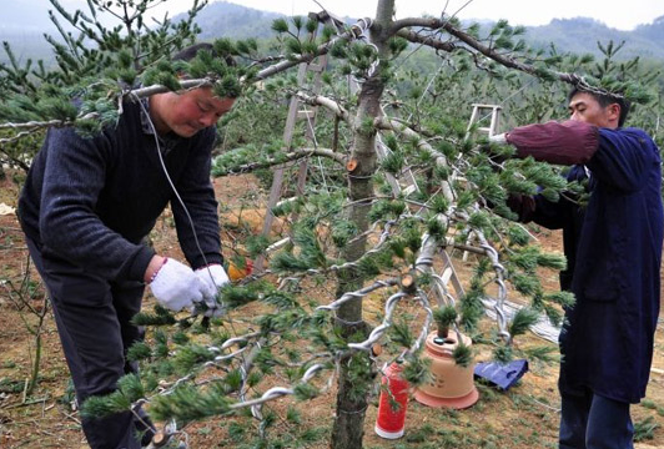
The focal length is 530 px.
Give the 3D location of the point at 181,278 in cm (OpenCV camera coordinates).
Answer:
(-48, 17, 168)

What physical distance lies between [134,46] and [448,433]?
334 centimetres

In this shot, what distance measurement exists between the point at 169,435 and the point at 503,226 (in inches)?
40.9

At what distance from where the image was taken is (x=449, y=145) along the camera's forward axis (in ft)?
4.96

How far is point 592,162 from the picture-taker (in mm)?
2015

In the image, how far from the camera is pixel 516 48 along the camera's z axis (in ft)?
6.78

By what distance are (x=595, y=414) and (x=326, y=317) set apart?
5.64ft

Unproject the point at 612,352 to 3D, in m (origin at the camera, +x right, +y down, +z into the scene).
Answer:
(1.20, 0.55, 2.24)

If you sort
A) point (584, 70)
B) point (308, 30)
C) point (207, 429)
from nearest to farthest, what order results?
point (308, 30) → point (584, 70) → point (207, 429)

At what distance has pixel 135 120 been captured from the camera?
198 cm

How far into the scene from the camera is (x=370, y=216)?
1492 mm

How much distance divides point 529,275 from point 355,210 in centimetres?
95

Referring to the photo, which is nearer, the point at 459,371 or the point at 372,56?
the point at 372,56

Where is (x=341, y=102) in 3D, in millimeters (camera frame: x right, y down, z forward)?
(45, -574, 2482)

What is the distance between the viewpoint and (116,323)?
213 cm

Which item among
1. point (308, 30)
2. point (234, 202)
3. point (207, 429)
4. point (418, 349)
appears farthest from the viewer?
point (234, 202)

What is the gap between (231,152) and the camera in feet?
7.70

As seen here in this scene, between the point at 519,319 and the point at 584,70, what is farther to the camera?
the point at 584,70

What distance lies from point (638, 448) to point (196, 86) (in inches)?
139

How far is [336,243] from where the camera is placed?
1.49 meters

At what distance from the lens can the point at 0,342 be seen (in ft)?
12.9

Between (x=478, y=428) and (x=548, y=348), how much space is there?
2569 mm
